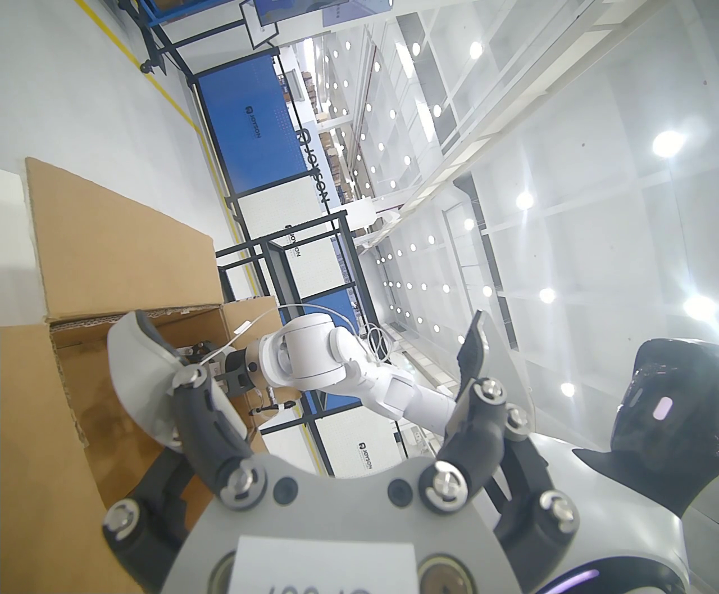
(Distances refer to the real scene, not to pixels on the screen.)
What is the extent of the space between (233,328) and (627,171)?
213.88 inches

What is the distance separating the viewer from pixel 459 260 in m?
6.091

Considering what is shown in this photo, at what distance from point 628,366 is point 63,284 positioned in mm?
5764

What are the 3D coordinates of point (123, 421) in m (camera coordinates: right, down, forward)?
(-0.320, 0.173, 0.374)

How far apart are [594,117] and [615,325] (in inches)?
121.83

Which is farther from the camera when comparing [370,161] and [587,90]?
[370,161]

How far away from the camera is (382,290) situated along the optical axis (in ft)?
23.712

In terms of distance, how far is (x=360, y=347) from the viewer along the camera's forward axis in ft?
1.363

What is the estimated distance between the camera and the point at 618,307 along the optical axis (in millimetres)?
3748

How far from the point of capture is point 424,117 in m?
5.134

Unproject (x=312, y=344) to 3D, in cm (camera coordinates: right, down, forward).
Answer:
(-4.3, 5.8, 37.1)

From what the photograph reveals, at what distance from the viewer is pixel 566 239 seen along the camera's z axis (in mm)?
4233

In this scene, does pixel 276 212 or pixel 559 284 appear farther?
pixel 559 284

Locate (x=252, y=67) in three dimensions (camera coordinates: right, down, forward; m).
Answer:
(-1.044, -2.688, 2.937)

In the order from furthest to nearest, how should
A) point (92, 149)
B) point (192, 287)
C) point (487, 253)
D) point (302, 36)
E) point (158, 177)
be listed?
point (487, 253) → point (302, 36) → point (158, 177) → point (92, 149) → point (192, 287)

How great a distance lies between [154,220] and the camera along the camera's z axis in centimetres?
30.3

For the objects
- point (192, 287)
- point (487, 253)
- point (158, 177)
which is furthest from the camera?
point (487, 253)

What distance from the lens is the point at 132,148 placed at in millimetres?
1621

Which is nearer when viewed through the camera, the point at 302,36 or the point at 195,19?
the point at 195,19

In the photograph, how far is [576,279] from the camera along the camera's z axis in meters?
4.226

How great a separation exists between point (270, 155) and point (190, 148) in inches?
34.20

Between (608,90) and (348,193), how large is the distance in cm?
482.3

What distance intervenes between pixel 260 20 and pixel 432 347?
6.841m
